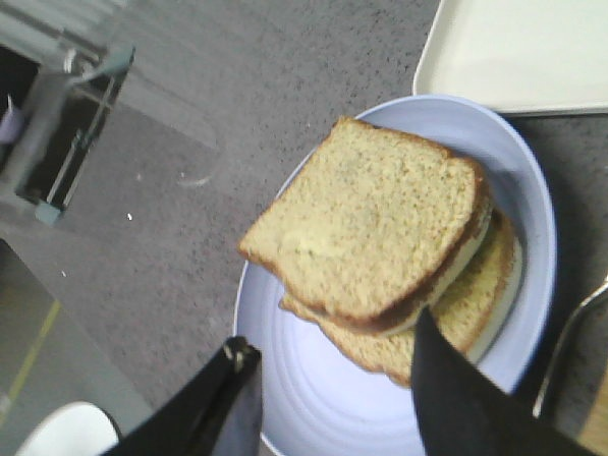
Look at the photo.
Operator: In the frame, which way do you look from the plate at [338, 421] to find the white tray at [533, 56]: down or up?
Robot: up
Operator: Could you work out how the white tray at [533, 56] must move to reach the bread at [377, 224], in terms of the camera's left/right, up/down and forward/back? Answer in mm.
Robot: left: 91; down: 95; back: 34
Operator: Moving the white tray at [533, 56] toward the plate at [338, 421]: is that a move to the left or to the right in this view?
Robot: left
